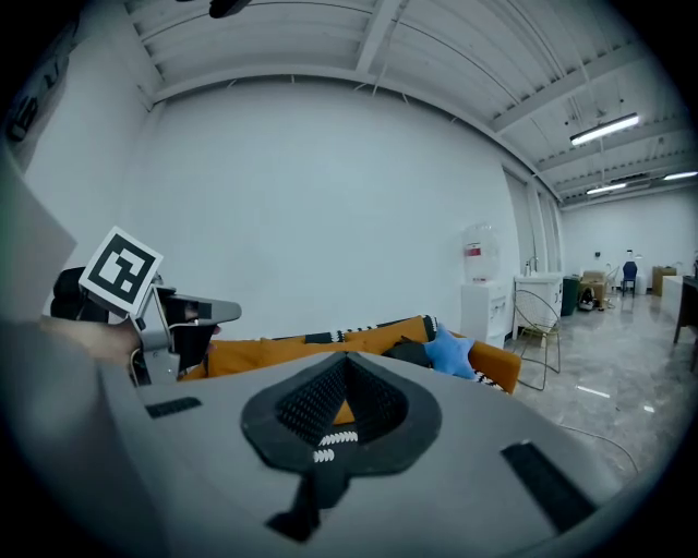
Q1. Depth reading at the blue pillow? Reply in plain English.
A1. Roughly 763 millimetres from the viewpoint.

